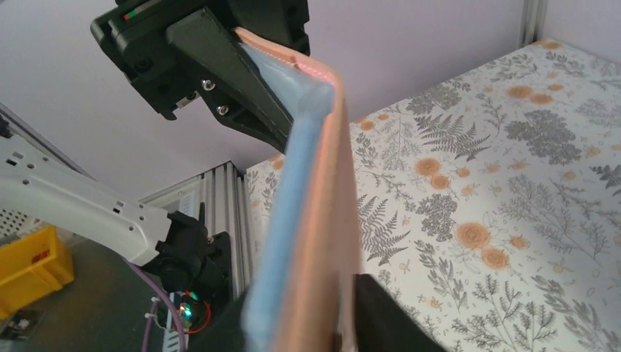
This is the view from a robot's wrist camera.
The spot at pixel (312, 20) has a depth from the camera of 57.3 cm.
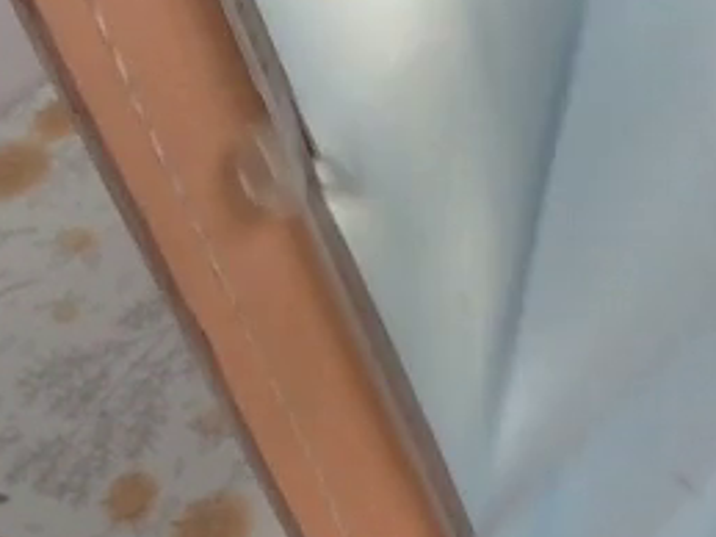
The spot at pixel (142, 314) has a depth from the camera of 54.6 cm.
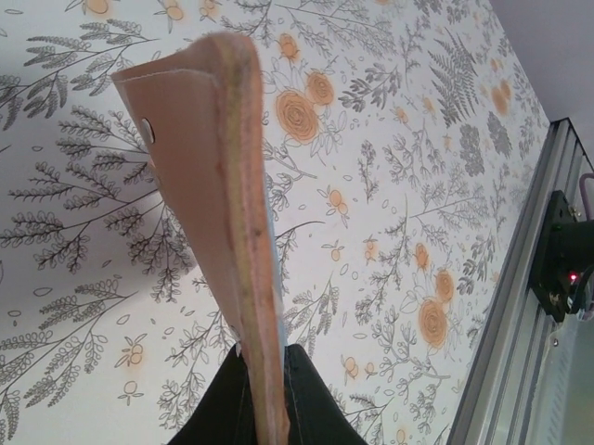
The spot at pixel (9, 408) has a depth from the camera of 14.6 cm.
